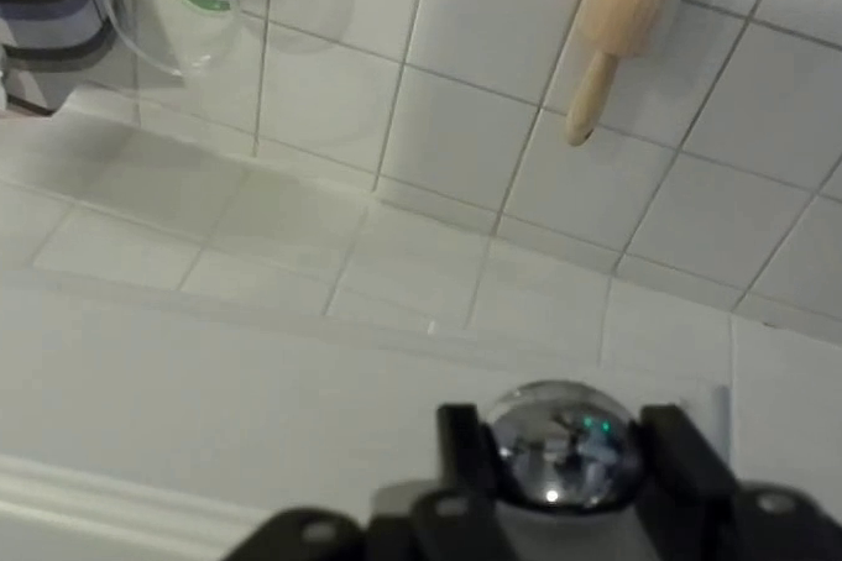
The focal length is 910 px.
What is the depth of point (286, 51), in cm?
73.0
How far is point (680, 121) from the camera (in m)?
0.691
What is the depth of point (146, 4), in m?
0.720
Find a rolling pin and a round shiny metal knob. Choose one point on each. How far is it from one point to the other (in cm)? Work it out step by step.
Rolling pin: at (621, 27), depth ≈ 58.8 cm
Round shiny metal knob: at (560, 425), depth ≈ 16.3 cm
Difference in the image plane ≈ 25.5 cm
Depth difference = 58.8 - 16.3 = 42.5 cm
Straight-line distance = √(difference in the image plane² + depth difference²) = √(25.5² + 42.5²) = 49.6 cm
